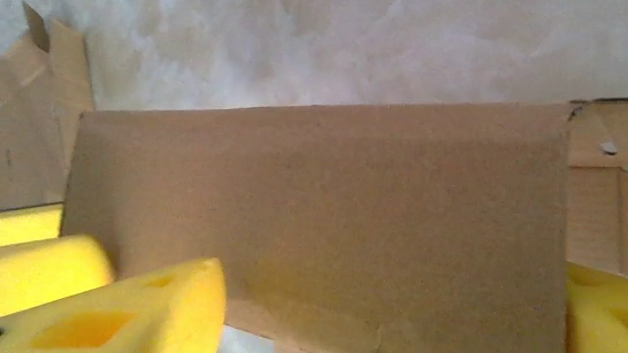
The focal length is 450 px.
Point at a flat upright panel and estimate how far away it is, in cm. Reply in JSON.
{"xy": [334, 220], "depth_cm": 8.6}
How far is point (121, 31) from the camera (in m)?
0.416
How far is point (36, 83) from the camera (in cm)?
50.2
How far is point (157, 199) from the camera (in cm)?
11.5
